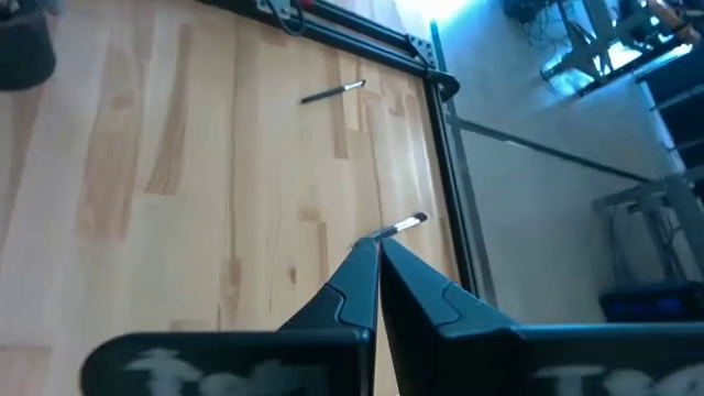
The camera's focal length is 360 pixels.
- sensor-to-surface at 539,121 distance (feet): 9
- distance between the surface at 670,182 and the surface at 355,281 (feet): 11
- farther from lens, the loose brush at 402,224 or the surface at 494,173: surface at 494,173
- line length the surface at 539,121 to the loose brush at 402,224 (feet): 9
